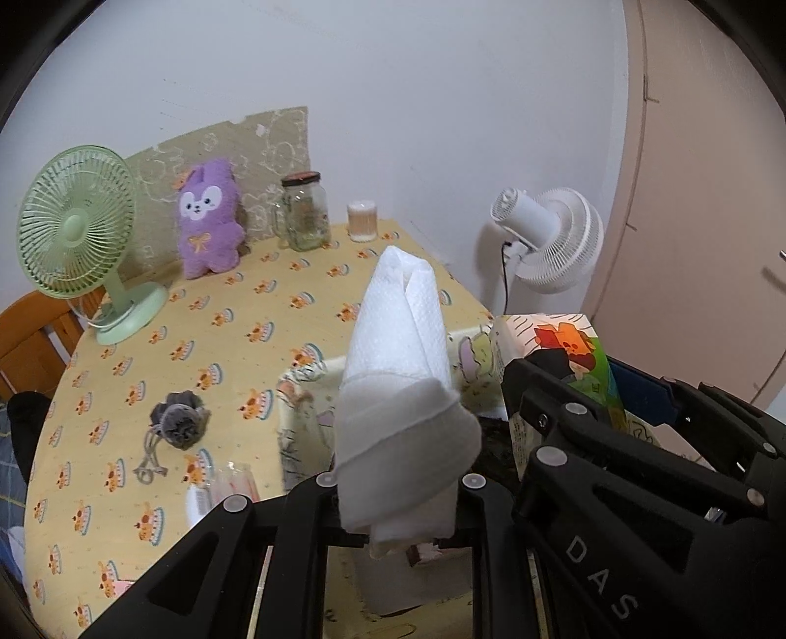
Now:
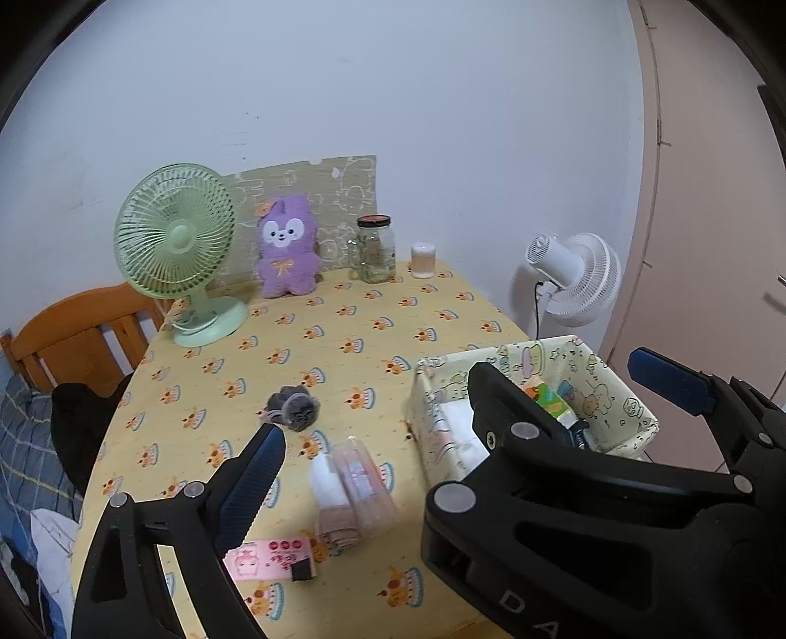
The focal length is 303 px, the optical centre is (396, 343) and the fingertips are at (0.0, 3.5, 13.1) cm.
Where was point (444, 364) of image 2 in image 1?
[320, 378]
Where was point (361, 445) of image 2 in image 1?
[244, 473]
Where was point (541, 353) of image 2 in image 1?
[490, 346]
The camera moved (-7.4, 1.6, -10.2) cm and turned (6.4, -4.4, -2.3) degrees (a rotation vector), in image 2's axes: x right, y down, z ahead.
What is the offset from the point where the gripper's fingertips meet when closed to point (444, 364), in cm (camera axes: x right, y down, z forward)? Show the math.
In image 1: (320, 378)
Lens distortion: small
With the camera's turn undone = (320, 378) rotated by (-6.4, 4.4, 2.3) degrees = (341, 409)
Disparity in x = 341 − 444 = -103 px
Pixels from centre = 341 − 396 = -55 px
Depth = (focal length × move right − pixels from centre × move ahead) ÷ disparity = (303 × (-7.4) − (-55) × (-10.2)) ÷ (-103) = (-2242.2 − 561) ÷ (-103) = -2803.2 ÷ (-103) = 27.2 cm
Right of the camera = (x − centre x) × depth ÷ focal length = (444 − 396) × 27.2 ÷ 303 = 4.3 cm
Down from the camera = (y − centre y) × depth ÷ focal length = (364 − 343) × 27.2 ÷ 303 = 1.9 cm
From the fingertips = (right, down, depth) − fingertips = (4.3, 1.9, 27.2) − (0.0, 3.5, 13.1) = (4.3, -1.6, 14.1) cm
Between the fingers? no
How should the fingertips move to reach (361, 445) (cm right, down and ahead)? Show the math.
In image 1: (244, 473)
Lens distortion: too large to triangulate
Estimated depth ≈ 30.1 cm
Right of the camera ≈ -3.6 cm
Down from the camera ≈ 10.6 cm
From the fingertips = (right, down, depth) − fingertips = (-3.6, 10.6, 30.1) − (0.0, 3.5, 13.1) = (-3.6, 7.1, 17.0) cm
Between the fingers? no
